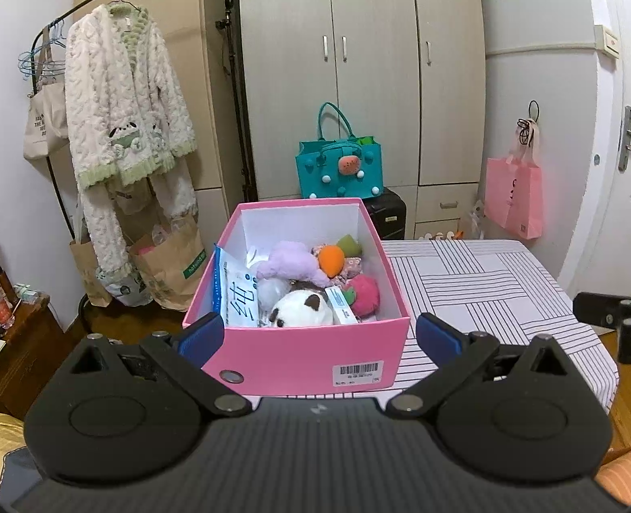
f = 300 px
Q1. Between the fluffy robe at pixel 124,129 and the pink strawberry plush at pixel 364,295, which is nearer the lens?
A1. The pink strawberry plush

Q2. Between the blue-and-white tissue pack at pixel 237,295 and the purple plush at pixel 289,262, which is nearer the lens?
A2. The blue-and-white tissue pack

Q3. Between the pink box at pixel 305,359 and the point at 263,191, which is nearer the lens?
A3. The pink box at pixel 305,359

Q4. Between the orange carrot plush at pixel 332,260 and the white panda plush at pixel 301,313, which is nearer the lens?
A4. The white panda plush

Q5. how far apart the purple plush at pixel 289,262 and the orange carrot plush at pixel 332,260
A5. 6.3 cm

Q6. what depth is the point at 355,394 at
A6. 29.6 cm

